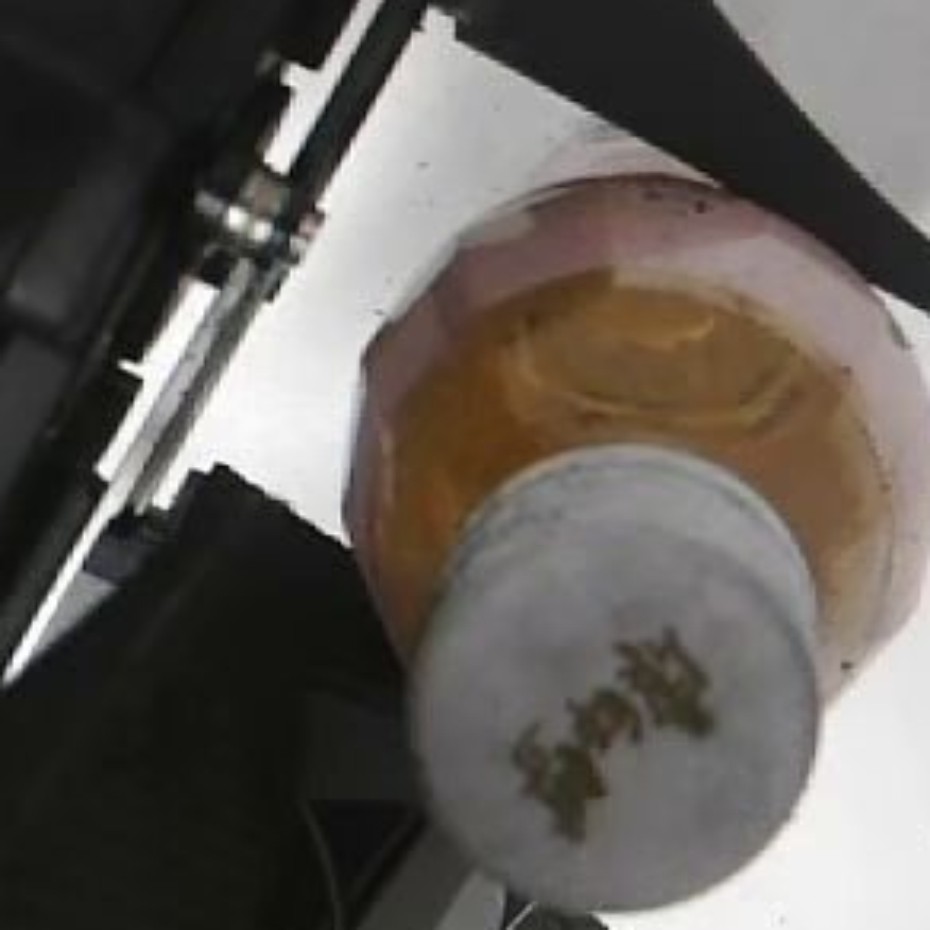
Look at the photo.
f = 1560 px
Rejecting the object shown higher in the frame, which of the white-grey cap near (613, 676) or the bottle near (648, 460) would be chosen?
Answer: The white-grey cap
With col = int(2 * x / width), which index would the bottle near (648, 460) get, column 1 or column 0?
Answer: Column 1
